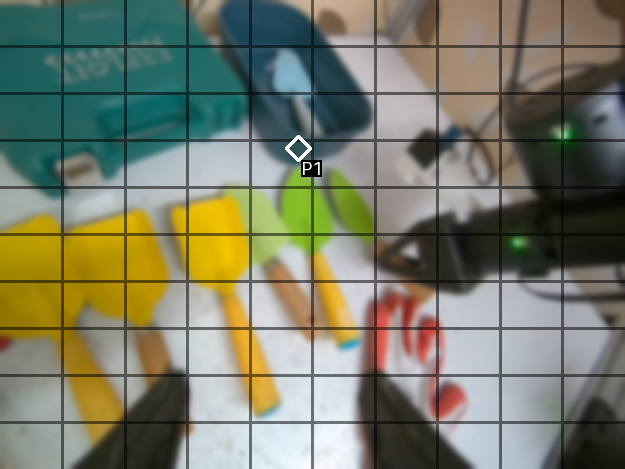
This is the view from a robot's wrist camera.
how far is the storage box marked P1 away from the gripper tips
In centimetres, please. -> It's 29.5 cm.
